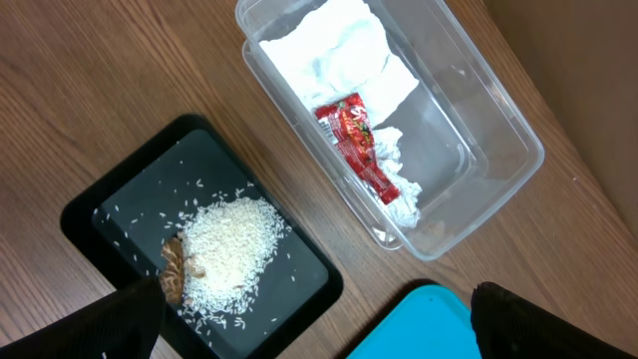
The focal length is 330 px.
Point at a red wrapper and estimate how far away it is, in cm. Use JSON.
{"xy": [344, 121], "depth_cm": 37.6}
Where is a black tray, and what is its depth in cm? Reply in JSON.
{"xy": [150, 185], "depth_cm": 37.7}
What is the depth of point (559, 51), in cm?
41.7
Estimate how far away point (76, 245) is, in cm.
35.3
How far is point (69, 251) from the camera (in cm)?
36.2
